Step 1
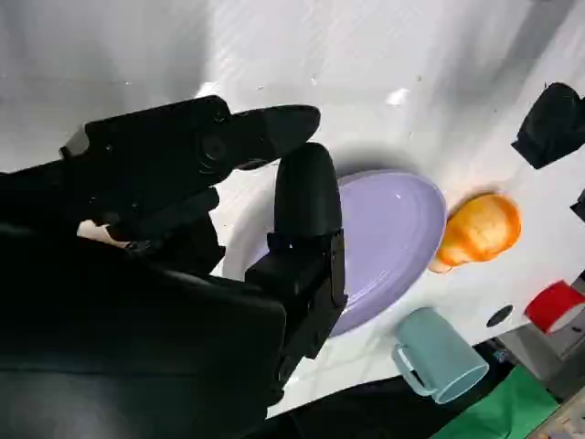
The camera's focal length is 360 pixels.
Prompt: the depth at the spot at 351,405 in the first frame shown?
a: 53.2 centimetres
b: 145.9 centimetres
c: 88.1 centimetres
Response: c

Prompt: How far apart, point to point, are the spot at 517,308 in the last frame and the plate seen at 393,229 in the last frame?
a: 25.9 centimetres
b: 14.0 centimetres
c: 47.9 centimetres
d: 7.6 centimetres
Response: c

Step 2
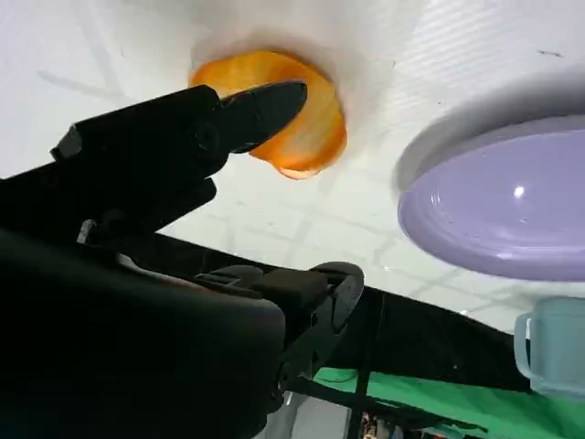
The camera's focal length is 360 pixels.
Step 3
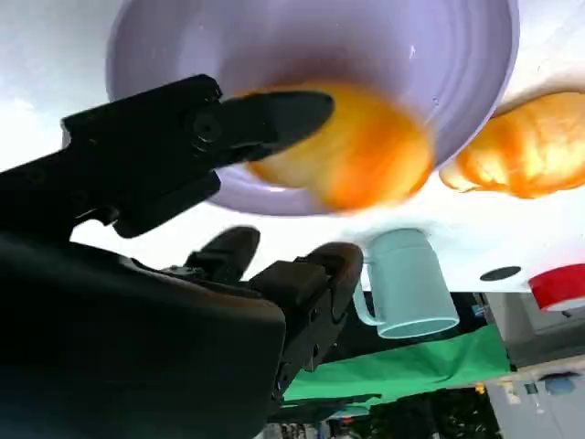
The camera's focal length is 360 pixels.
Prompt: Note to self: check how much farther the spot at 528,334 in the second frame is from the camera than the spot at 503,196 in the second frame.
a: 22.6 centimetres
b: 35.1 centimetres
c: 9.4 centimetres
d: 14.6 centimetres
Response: d

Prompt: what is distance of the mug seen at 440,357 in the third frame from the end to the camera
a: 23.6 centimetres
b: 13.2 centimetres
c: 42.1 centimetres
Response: c

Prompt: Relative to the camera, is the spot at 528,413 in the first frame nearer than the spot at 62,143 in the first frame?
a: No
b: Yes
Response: a

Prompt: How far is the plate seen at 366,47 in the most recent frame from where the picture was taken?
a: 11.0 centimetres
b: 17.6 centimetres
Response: b

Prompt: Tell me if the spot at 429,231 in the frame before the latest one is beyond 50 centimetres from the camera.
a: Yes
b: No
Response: b

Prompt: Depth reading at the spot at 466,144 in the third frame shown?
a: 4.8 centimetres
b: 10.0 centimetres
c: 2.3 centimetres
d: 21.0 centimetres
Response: d

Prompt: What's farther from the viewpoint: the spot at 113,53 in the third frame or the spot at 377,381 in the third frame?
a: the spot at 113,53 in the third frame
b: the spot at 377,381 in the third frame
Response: b

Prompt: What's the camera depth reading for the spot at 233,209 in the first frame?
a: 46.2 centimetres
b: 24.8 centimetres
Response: b

